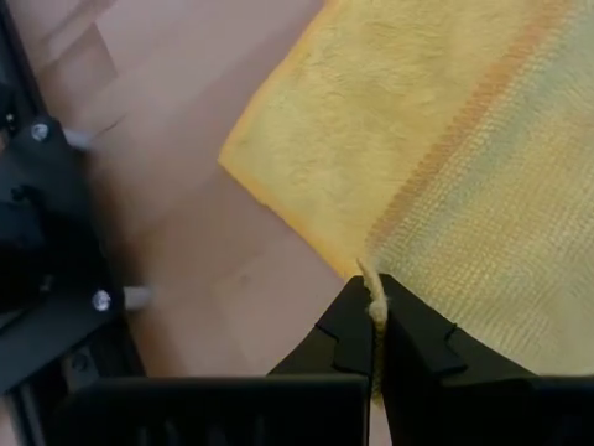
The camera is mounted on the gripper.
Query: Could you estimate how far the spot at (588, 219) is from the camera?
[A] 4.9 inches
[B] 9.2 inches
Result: [A]
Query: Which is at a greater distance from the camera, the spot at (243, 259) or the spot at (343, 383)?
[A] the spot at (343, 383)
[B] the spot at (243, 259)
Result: [B]
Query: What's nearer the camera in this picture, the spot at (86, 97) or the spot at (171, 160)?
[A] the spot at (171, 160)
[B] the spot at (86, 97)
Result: [A]
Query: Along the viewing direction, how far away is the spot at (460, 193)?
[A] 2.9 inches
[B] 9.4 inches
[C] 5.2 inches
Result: [C]
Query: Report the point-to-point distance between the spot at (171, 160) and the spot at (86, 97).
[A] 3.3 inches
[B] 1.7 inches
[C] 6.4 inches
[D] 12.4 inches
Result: [A]
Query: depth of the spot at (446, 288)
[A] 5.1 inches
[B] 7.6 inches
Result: [A]
